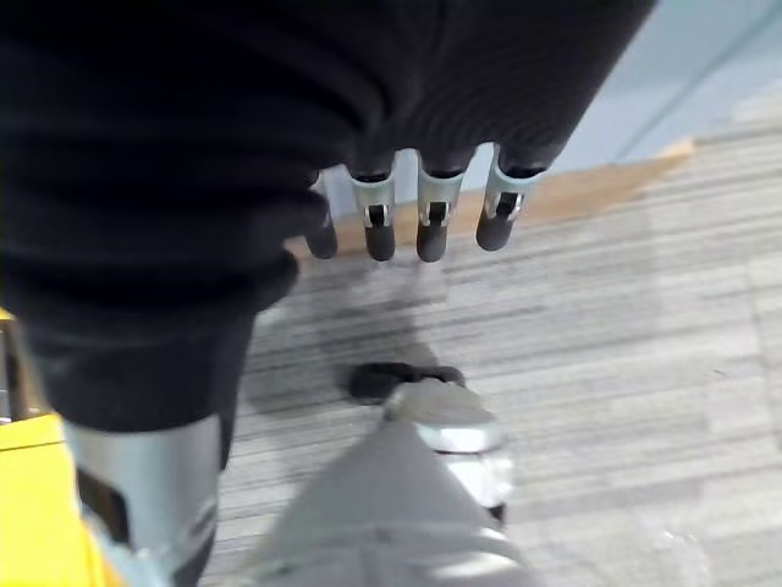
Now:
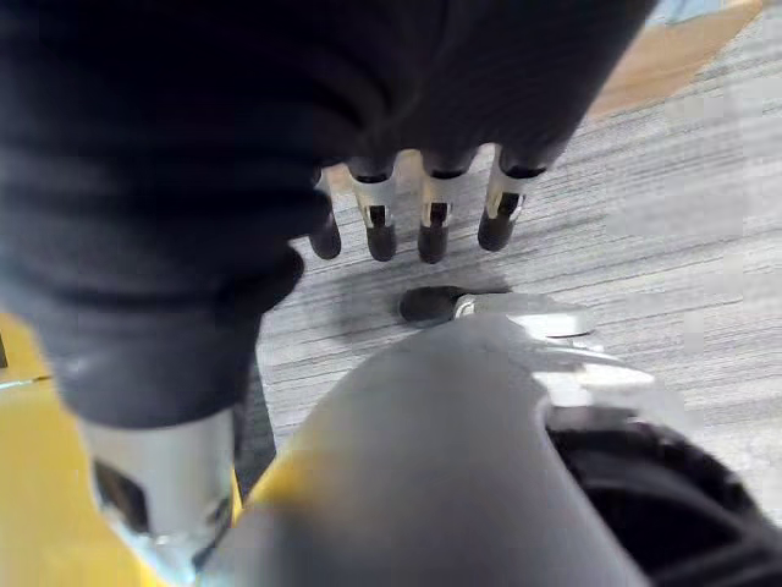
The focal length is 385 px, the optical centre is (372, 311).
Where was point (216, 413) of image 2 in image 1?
on the gripper
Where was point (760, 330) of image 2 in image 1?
[667, 417]
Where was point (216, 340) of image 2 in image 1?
on the gripper
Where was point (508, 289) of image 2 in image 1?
[456, 368]
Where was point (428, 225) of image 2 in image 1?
on the gripper
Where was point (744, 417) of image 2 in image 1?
[656, 496]
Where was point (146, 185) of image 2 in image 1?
on the gripper
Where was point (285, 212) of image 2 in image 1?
on the gripper
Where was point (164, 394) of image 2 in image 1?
on the gripper
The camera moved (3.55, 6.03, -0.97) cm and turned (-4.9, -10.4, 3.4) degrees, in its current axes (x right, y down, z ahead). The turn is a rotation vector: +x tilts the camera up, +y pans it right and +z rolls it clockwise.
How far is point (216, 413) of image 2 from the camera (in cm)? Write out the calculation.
Same point in image 1: it moves with the camera, so can't triangulate
Depth by eye ≈ 7.9 cm
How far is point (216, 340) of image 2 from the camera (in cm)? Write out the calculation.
Same point in image 1: it moves with the camera, so can't triangulate
Depth by eye ≈ 6.4 cm
